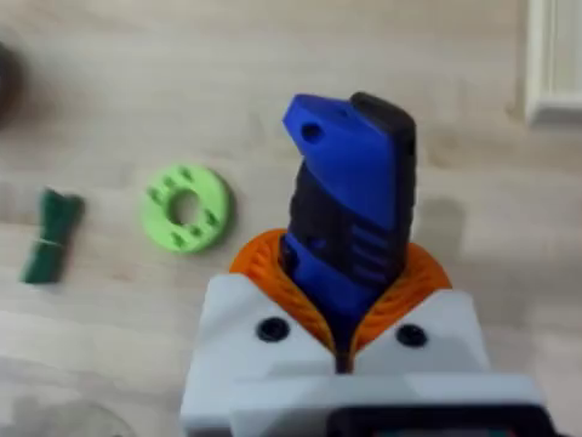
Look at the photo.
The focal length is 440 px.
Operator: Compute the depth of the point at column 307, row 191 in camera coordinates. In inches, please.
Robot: 6.4in
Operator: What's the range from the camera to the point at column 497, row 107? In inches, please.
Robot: 15.9in
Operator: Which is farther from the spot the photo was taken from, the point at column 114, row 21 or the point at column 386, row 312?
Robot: the point at column 114, row 21
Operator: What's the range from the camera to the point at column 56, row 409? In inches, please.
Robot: 18.5in
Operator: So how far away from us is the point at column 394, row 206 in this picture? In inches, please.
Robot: 6.1in
